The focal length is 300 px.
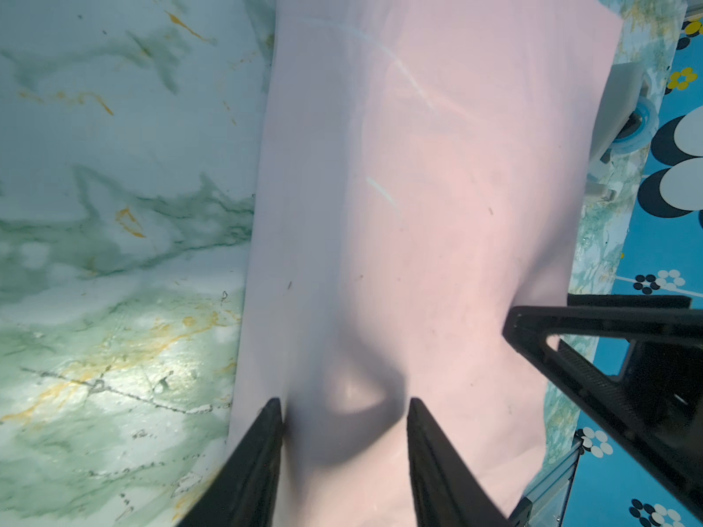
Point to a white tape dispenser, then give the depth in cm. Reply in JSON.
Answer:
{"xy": [617, 114], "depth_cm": 25.3}

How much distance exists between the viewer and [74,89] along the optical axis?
0.299 ft

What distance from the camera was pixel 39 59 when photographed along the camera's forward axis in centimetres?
8.5

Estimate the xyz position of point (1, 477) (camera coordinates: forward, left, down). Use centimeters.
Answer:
(10.6, 12.3, 7.0)

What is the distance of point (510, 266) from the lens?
4.68 inches

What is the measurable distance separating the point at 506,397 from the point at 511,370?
1.2 centimetres

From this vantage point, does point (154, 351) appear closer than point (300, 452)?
No

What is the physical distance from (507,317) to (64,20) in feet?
0.609

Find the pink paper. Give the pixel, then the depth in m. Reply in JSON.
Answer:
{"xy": [405, 206], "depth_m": 0.081}

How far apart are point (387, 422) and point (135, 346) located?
0.103 metres

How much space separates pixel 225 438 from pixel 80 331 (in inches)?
3.27

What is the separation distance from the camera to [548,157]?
0.115 meters

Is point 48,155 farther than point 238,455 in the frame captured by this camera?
Yes

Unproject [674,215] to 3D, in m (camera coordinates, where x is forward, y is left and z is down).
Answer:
(0.490, -0.526, -0.073)

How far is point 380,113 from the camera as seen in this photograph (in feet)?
0.238

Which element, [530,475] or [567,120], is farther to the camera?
[530,475]

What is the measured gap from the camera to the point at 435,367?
10.6cm

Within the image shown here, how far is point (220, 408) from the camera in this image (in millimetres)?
148

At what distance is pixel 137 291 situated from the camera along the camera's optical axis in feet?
0.380
